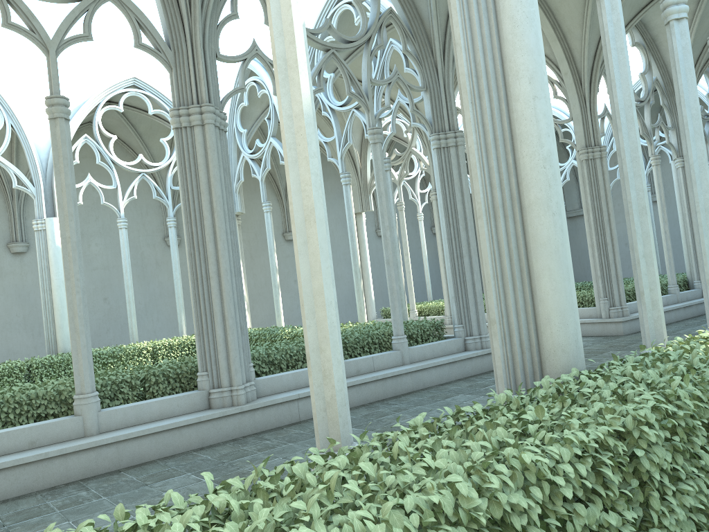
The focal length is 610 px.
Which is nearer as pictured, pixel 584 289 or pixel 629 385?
pixel 629 385

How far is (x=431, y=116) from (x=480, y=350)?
13.3ft

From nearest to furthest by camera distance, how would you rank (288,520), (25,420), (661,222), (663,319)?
(288,520), (663,319), (25,420), (661,222)

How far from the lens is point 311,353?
3.00 m

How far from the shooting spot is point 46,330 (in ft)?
46.4

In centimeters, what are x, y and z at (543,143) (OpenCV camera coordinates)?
(119, -77, 384)

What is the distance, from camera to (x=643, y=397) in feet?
9.31

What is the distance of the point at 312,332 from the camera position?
3007 mm

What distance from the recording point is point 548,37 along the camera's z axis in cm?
1321

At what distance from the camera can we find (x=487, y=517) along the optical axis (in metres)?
2.06

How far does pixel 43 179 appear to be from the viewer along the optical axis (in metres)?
14.6

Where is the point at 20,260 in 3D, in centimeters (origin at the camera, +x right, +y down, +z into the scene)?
(-963, -15, 1770)

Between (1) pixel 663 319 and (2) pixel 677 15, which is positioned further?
(2) pixel 677 15

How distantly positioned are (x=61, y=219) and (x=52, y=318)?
856 cm

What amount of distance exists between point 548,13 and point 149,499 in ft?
39.8

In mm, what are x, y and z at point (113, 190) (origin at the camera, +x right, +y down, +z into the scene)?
(-7658, -2391, 19542)

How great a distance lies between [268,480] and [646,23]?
1673cm

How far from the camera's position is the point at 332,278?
3116 mm

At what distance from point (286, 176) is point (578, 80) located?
12.1m

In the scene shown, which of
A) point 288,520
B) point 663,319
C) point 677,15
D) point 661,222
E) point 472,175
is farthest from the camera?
point 661,222

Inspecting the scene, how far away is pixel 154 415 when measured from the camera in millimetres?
7000

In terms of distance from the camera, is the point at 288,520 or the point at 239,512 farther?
the point at 288,520

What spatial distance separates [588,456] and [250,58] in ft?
24.3
